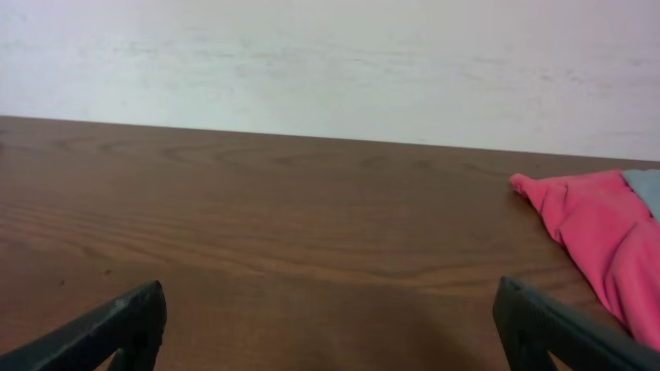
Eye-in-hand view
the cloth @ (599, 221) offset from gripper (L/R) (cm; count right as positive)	+31.1
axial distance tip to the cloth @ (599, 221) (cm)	25.9
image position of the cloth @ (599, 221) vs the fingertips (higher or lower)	higher
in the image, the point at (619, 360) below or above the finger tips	below
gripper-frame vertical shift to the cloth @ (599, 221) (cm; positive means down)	+12.5
